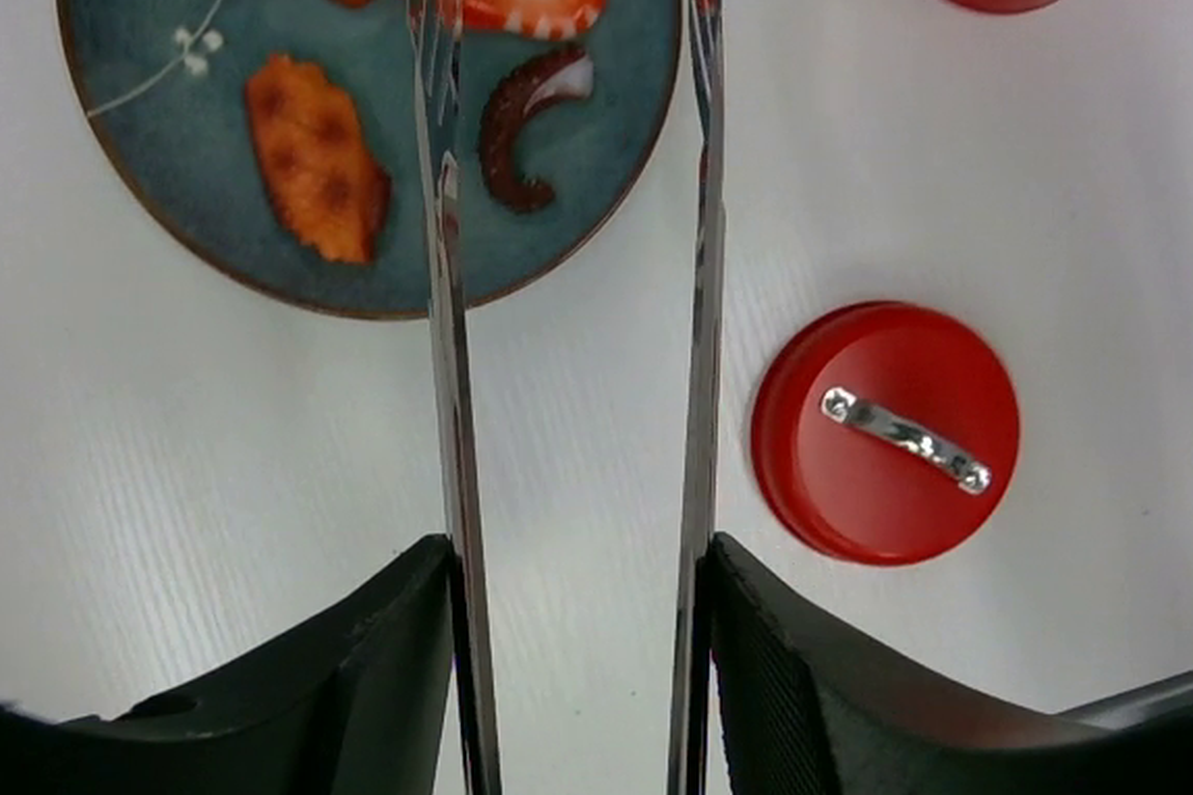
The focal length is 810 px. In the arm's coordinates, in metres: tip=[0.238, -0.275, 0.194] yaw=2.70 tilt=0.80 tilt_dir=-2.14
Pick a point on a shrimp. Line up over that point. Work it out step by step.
Shrimp: pixel (552, 1)
Where the gripper would land: (526, 462)
Gap right in the picture ~ 0.010 m
Gap up in the picture ~ 0.167 m
Picture right, in the arm's axes = (cos(yaw), sin(yaw)) = (cos(2.70), sin(2.70)) = (-0.904, 0.427)
Picture up, in the arm's axes = (-sin(yaw), cos(yaw)) = (-0.427, -0.904)
Move = gap right * picture right + gap up * picture up = 0.010 * (-0.904, 0.427) + 0.167 * (-0.427, -0.904) = (-0.080, -0.147) m
New position = tip + move = (0.238, -0.275) + (-0.080, -0.147) = (0.158, -0.422) m
Distance to move = sqrt((-0.080)**2 + (-0.147)**2) = 0.167 m
Already lined up (within 0.02 m)? 0.167 >= 0.02, so no
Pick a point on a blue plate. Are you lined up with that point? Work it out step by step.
Blue plate: pixel (167, 52)
Where the gripper would land: (526, 462)
Gap right in the picture ~ -0.126 m
Gap up in the picture ~ 0.148 m
Picture right, in the arm's axes = (cos(yaw), sin(yaw)) = (cos(2.70), sin(2.70)) = (-0.904, 0.427)
Picture up, in the arm's axes = (-sin(yaw), cos(yaw)) = (-0.427, -0.904)
Move = gap right * picture right + gap up * picture up = -0.126 * (-0.904, 0.427) + 0.148 * (-0.427, -0.904) = (0.051, -0.188) m
New position = tip + move = (0.238, -0.275) + (0.051, -0.188) = (0.289, -0.463) m
Distance to move = sqrt(0.051**2 + (-0.188)**2) = 0.195 m
Lined up (within 0.02 m)? 0.195 >= 0.02, so no
